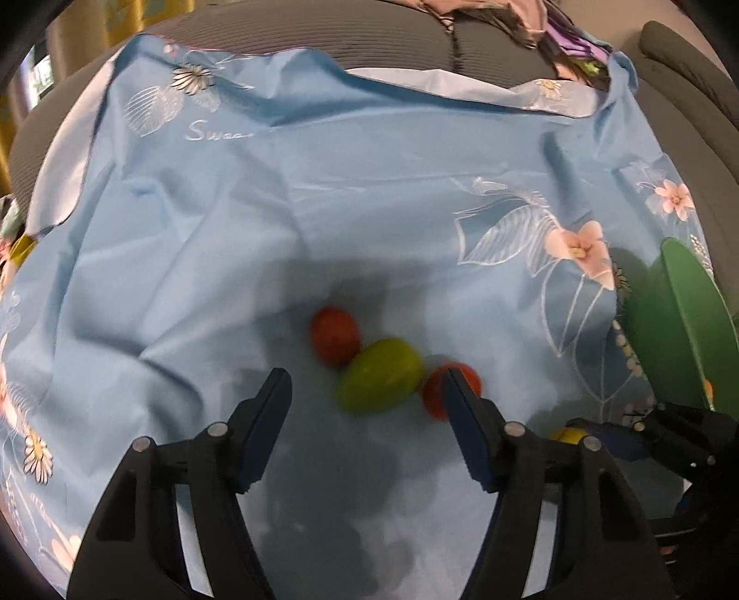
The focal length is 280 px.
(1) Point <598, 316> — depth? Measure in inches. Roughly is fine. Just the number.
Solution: 6
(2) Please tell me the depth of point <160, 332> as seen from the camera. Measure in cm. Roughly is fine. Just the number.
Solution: 12
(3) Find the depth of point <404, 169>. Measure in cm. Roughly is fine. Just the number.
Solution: 24
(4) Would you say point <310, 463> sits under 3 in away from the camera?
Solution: no
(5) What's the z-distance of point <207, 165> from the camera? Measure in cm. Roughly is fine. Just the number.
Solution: 22
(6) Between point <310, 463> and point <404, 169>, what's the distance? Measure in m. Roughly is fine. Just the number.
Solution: 0.25
